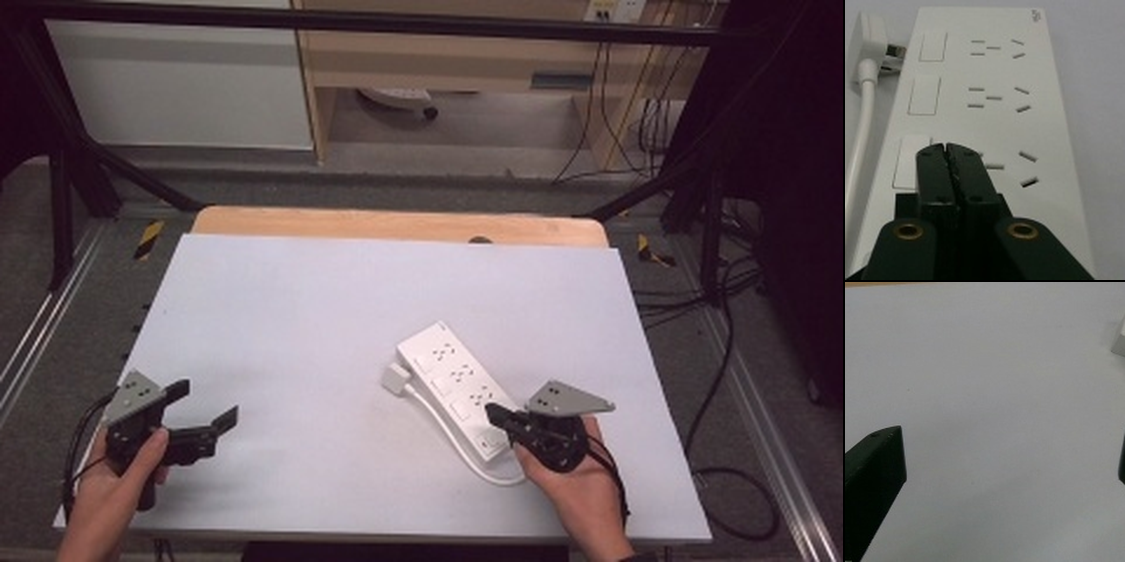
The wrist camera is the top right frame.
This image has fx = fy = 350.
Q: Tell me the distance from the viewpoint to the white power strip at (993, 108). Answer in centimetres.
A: Approximately 17.7 centimeters.
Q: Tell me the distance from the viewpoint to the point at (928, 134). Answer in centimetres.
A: Approximately 16.3 centimeters.
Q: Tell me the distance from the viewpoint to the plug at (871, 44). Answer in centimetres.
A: Approximately 19.8 centimeters.
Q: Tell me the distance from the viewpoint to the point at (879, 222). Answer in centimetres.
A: Approximately 13.0 centimeters.
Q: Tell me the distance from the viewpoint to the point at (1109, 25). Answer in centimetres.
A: Approximately 28.0 centimeters.
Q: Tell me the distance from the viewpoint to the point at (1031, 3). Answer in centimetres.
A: Approximately 29.7 centimeters.
